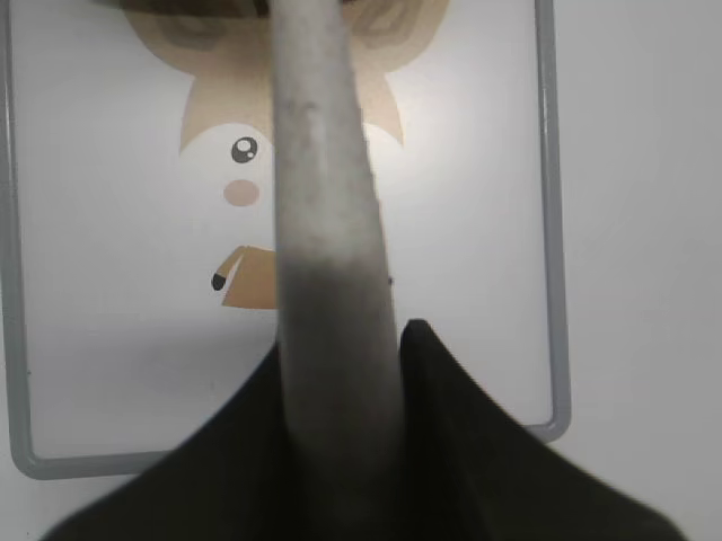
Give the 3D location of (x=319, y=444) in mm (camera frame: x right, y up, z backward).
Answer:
(-6, -29, -82)

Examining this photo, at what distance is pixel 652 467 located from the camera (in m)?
0.245

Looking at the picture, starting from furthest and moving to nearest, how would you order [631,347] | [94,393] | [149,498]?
[631,347]
[94,393]
[149,498]

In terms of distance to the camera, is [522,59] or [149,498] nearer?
[149,498]

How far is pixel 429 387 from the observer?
0.090m

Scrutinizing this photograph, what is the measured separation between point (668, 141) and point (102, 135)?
0.238 meters

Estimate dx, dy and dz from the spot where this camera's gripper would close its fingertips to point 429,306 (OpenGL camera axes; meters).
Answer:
(0.029, 0.002, -0.113)

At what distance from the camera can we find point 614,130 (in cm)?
24.2

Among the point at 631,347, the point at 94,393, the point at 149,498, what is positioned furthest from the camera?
the point at 631,347

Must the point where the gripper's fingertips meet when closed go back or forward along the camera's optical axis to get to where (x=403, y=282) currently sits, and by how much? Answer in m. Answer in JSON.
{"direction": "forward", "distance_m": 0.112}

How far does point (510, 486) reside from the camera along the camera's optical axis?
0.211 feet

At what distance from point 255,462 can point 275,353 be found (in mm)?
32

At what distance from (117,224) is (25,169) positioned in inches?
1.63

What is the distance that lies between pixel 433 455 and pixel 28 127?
214mm

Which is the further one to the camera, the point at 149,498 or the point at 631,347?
the point at 631,347

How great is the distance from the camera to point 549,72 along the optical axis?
0.238 meters

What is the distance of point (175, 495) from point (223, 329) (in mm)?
167

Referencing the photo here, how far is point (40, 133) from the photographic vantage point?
22.0cm

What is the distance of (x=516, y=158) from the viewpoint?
0.778 ft

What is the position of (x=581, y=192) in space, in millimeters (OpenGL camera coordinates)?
(94, 25, -241)

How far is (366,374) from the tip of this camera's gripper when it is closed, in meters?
0.039

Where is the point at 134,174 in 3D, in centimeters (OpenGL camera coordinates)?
(-9.2, 3.0, -22.3)

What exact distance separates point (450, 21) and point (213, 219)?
12.9 centimetres

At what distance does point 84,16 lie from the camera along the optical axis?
221 millimetres

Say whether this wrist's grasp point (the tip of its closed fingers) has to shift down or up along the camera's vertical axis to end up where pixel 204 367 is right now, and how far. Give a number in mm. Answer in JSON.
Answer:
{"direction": "down", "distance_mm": 23}

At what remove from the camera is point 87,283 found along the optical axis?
0.728 feet
